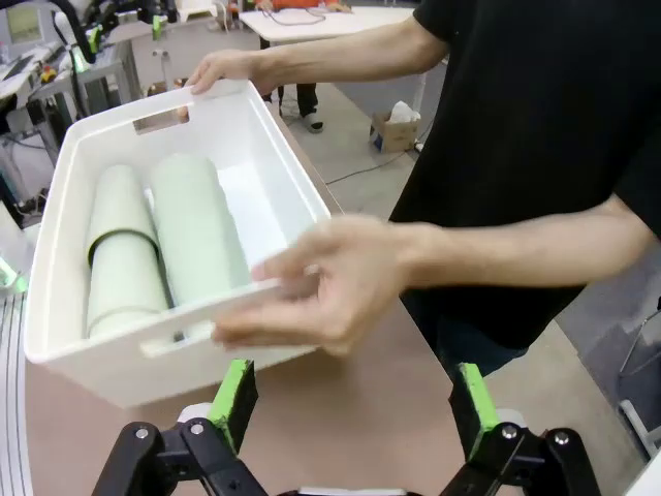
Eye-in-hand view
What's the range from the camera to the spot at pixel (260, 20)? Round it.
Maybe 5 ft.
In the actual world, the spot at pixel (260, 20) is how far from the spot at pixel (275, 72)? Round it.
5 ft or so.
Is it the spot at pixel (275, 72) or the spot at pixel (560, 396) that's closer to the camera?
The closer one is the spot at pixel (275, 72).
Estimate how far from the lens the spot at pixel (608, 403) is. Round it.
The spot at pixel (608, 403) sits about 4 ft away.
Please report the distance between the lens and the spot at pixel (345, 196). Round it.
That's 7 ft.
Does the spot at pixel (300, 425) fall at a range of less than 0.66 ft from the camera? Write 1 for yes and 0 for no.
0
